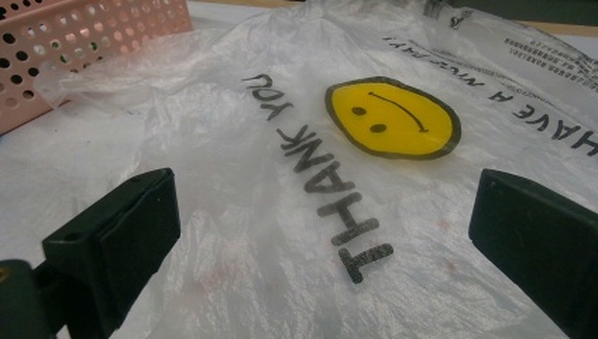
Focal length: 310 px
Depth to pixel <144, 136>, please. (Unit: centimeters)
~24.9 cm
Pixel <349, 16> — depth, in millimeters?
~325 mm
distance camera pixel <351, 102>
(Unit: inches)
~9.7 in
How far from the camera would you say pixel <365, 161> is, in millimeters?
~195 mm
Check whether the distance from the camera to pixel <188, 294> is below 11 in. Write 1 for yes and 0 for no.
1
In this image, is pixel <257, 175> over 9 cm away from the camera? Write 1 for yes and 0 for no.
1
